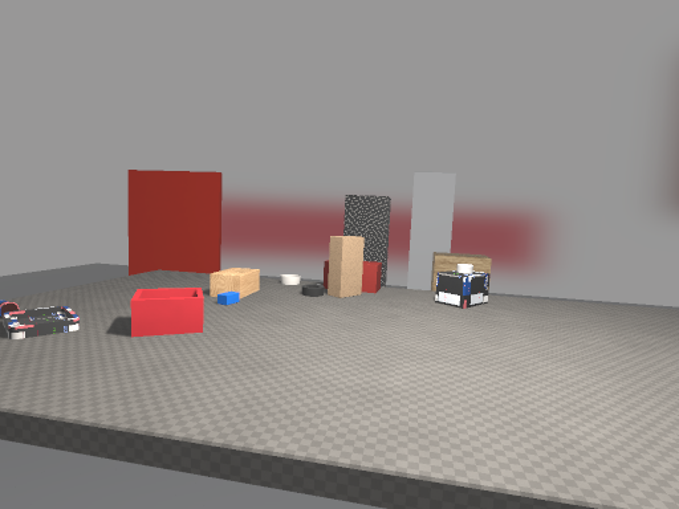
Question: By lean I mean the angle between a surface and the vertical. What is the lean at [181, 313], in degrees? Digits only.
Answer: 0

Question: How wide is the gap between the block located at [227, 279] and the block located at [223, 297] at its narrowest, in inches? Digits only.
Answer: 0.8

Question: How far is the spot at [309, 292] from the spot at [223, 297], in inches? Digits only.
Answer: 7.7

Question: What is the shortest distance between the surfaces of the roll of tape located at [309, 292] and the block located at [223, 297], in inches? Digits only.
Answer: 6.0

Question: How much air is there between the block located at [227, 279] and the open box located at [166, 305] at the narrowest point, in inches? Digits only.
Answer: 6.3

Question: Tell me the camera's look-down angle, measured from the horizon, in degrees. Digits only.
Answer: 6

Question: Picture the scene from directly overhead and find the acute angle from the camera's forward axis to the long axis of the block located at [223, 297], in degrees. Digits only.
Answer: 24

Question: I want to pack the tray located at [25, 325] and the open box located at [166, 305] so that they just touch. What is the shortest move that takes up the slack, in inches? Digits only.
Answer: 2.9

